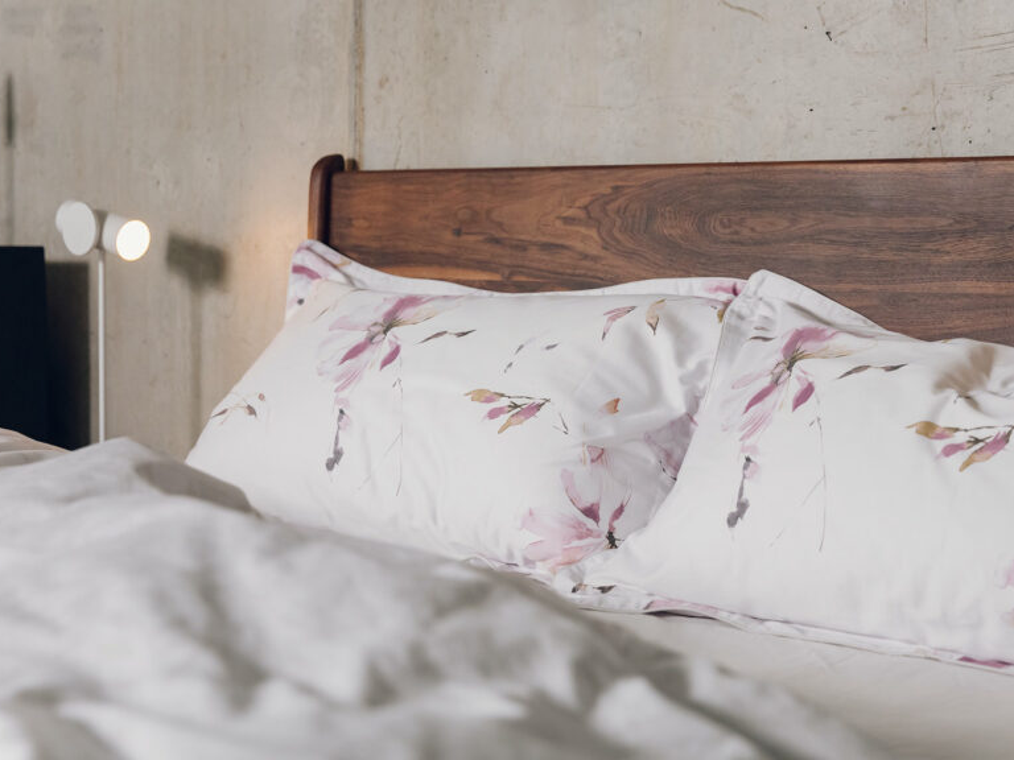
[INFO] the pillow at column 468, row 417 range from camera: 2.13 metres
